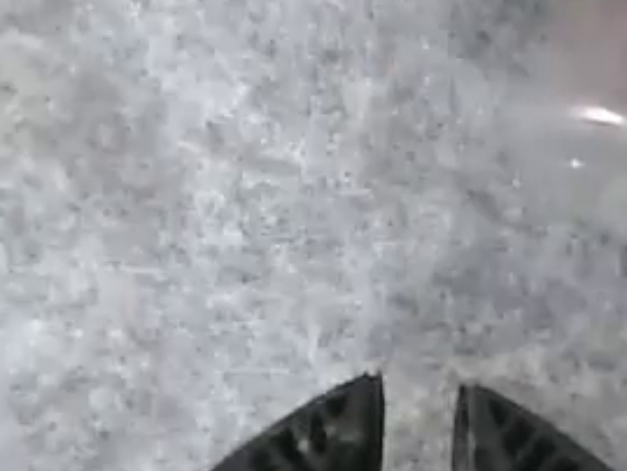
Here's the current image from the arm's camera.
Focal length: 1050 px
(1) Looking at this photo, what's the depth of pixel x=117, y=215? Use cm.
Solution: 16.5
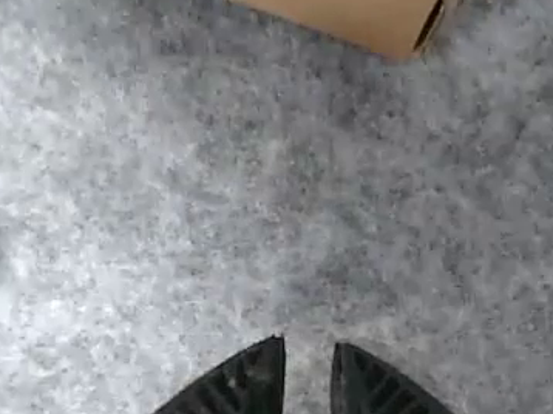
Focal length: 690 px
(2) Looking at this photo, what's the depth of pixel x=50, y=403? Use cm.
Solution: 15.9
